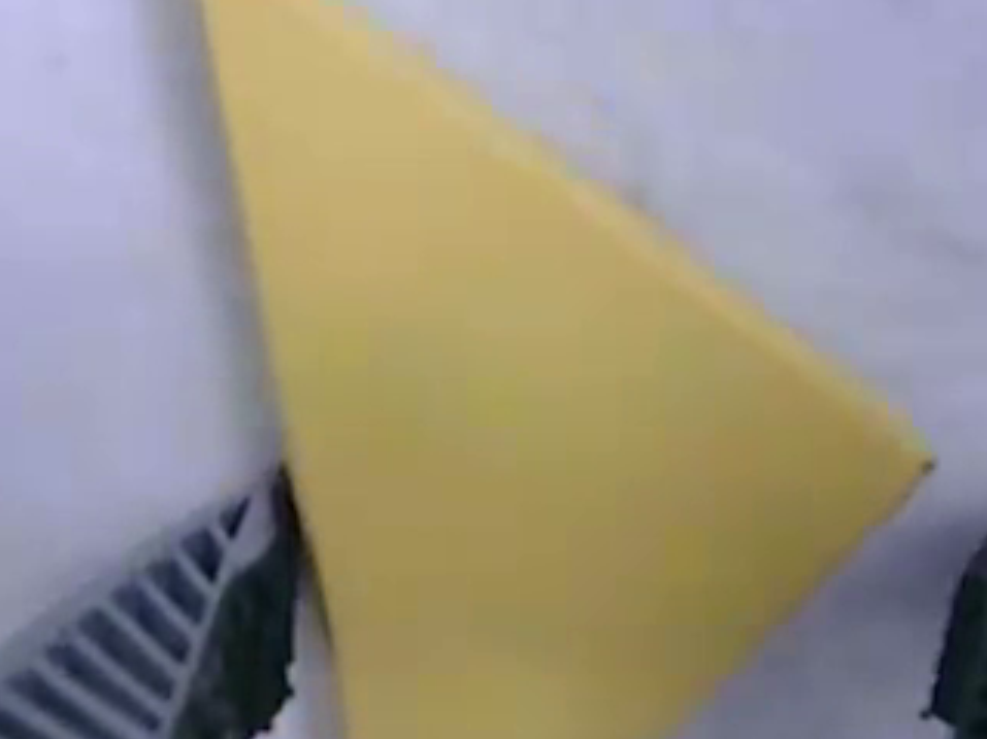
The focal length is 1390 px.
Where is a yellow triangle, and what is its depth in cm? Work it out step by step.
Location: (577, 471)
Opposite edges: (289, 448), (802, 344)
Span in pixels = √((802 - 289)² + (448 - 344)²) = 523 px
Actual span ≈ 4.3 cm
Distance = focal length × actual span / span in pixels = 1390 × 4.3 / 523 = 11.4 cm
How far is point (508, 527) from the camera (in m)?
0.119
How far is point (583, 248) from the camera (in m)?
0.111
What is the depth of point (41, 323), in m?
0.120
